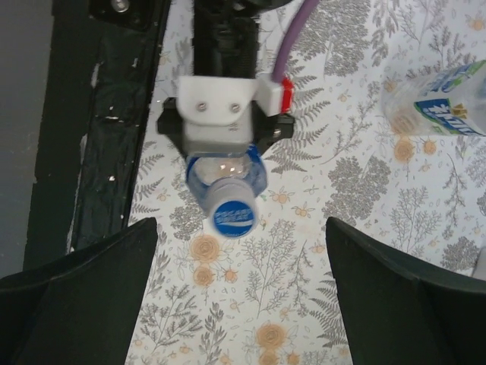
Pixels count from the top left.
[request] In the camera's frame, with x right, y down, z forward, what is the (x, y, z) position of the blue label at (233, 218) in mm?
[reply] (-6, 19, 174)
